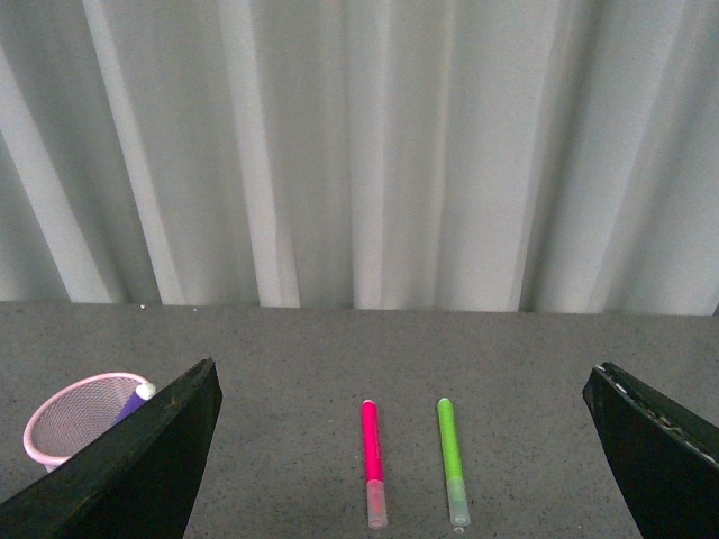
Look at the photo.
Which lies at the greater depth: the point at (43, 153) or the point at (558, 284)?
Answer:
Looking at the point at (43, 153) and the point at (558, 284), the one further back is the point at (558, 284).
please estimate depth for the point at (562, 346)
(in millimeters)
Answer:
From where the picture was taken, the point at (562, 346) is about 574 mm away.
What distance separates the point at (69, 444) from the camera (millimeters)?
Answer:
The depth of the point at (69, 444) is 351 mm.
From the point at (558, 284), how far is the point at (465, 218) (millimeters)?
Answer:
The distance of the point at (558, 284) from the point at (465, 218) is about 174 mm.
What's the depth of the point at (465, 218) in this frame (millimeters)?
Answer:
The z-distance from the camera to the point at (465, 218) is 597 mm.
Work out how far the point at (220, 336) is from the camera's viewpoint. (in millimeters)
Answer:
The range from the camera to the point at (220, 336) is 598 mm.
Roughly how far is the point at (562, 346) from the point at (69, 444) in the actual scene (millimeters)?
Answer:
The Euclidean distance from the point at (562, 346) to the point at (69, 444) measures 541 mm.
